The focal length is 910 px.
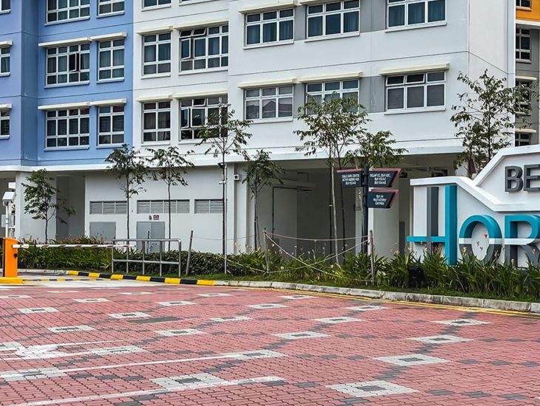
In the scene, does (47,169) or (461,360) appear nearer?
(461,360)

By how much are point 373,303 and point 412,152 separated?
13.4 m

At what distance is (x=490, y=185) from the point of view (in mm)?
21871

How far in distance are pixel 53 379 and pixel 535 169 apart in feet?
44.4

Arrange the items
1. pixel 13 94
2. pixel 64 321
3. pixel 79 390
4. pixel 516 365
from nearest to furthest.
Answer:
pixel 79 390 < pixel 516 365 < pixel 64 321 < pixel 13 94

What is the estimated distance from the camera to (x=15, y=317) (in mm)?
17014

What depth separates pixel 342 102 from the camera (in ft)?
99.4

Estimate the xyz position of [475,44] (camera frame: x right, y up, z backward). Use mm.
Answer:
(7356, 5671, -33425)

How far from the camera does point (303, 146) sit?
34806 millimetres

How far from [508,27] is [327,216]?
11.8m

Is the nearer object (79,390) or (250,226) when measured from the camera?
(79,390)

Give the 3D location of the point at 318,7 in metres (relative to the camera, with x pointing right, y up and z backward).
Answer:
(1.88, 7.65, -36.03)

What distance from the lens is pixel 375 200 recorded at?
2369 cm

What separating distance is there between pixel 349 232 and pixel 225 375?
30.7m

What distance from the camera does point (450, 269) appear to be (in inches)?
851

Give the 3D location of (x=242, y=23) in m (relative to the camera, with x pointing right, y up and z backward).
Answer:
(-1.14, 7.40, -37.81)

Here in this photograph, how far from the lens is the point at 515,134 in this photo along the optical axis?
43279mm

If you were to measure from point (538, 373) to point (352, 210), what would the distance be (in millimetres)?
29022

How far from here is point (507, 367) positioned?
11439mm

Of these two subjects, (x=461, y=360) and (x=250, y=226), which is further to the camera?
(x=250, y=226)

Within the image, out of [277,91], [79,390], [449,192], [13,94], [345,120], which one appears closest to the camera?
[79,390]

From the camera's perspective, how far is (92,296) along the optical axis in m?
22.1

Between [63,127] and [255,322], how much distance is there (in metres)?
29.9
